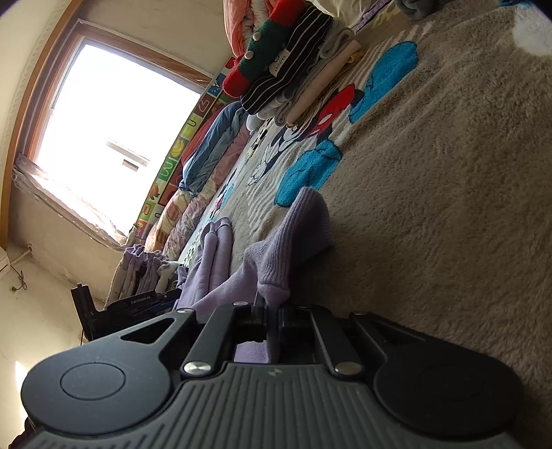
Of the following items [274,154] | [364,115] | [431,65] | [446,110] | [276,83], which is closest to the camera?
[446,110]

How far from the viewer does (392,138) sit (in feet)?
0.411

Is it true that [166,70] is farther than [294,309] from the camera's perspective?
Yes

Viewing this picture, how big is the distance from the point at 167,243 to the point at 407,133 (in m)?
1.521

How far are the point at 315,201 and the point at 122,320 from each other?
0.353m

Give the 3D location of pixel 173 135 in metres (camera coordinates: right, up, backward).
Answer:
(-0.743, 0.723, -1.711)

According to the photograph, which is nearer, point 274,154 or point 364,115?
point 364,115

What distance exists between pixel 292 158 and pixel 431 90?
0.656 feet

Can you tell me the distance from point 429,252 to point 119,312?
1.297ft

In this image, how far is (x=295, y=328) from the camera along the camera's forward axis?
0.274 feet

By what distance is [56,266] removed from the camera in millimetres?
1911

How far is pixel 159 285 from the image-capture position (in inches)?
24.27

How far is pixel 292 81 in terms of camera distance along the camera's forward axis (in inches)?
12.84

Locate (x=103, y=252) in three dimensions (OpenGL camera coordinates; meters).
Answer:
(-1.500, -0.169, -1.916)

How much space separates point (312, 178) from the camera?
19.8 cm

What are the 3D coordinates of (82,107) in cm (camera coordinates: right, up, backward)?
(-156.2, 102.4, -148.0)

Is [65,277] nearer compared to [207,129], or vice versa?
[207,129]

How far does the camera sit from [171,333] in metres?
0.070

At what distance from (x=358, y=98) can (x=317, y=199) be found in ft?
0.526

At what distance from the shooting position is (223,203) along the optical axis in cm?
66.8

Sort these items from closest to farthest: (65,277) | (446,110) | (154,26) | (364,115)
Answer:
(446,110) → (364,115) → (154,26) → (65,277)

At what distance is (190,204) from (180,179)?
49.3cm

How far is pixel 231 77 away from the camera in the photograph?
33.4cm
